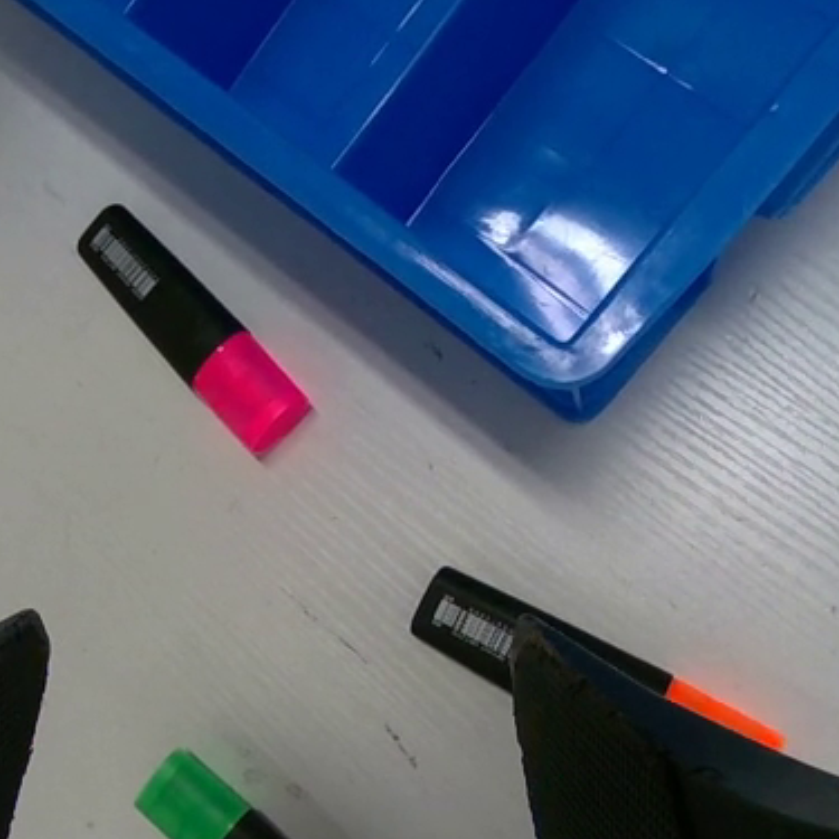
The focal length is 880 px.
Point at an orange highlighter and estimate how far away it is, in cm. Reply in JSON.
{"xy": [464, 618], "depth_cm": 26.2}
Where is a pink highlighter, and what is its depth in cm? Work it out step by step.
Pixel: (220, 361)
Opposite edges: (162, 354), (217, 302)
Span in pixels = sqrt((217 - 162)^2 + (354 - 302)^2) = 76 px
Physical span: about 2.6 cm
Depth = focal length * physical span / span in pixels = 880 * 2.6 / 76 = 30.1 cm
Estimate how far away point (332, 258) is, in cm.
29.0
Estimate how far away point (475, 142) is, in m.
0.272
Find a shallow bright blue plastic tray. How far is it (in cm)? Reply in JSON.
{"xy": [549, 155], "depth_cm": 26.4}
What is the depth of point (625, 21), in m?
0.258
